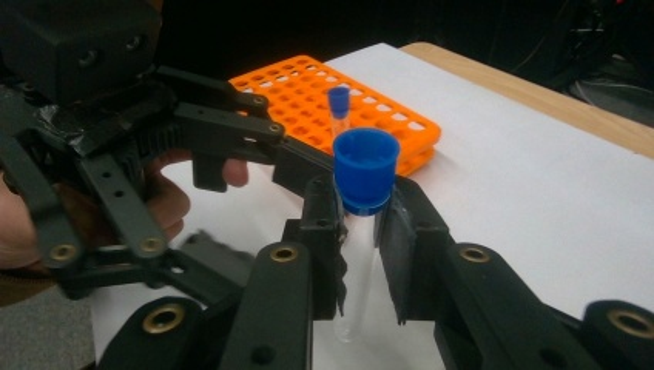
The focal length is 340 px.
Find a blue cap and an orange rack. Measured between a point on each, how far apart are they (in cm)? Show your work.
Blue cap: pixel (366, 147), depth ≈ 7.3 cm
Orange rack: pixel (296, 80), depth ≈ 40.7 cm
Offset in the image plane ≈ 12.6 cm
Depth offset = 40.7 - 7.3 = 33.4 cm
Distance = √(offset in the image plane² + depth offset²) = √(12.6² + 33.4²) = 35.7 cm
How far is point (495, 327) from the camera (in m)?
0.049
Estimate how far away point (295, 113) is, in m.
0.351
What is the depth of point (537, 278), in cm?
24.8
